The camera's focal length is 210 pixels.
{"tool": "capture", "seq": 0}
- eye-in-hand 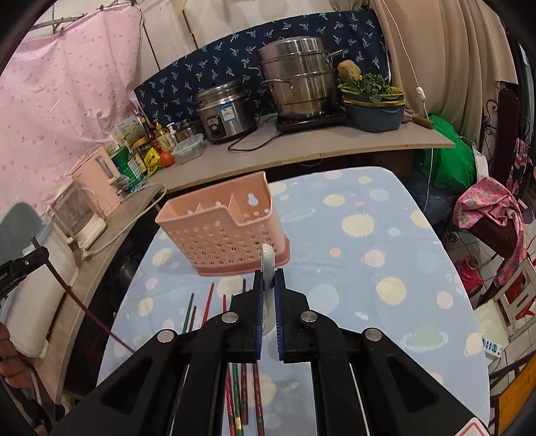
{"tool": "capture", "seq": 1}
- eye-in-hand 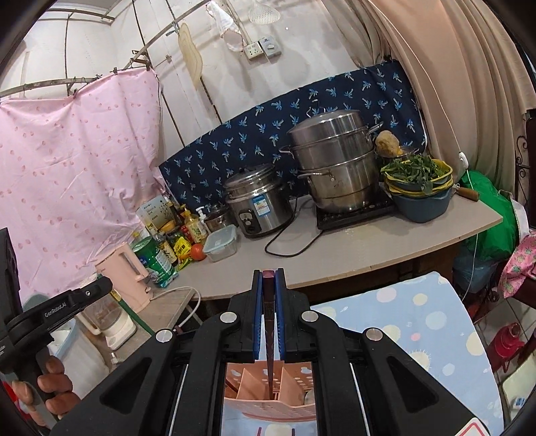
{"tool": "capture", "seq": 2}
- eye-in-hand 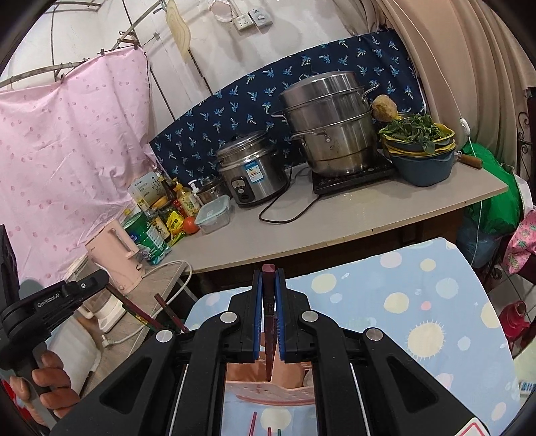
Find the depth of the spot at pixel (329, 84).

From where the picture was taken, the spot at pixel (329, 84) is about 45 cm away.

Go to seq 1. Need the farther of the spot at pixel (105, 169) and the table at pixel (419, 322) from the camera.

Of the pair the spot at pixel (105, 169) and the table at pixel (419, 322), the one farther out is the spot at pixel (105, 169).

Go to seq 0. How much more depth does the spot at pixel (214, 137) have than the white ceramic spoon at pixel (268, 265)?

The additional distance from the camera to the spot at pixel (214, 137), beyond the white ceramic spoon at pixel (268, 265), is 72 cm.

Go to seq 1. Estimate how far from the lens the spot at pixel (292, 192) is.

The photo places the spot at pixel (292, 192) at a depth of 109 cm.

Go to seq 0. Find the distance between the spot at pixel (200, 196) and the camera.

In camera coordinates, the spot at pixel (200, 196) has a depth of 33 cm.

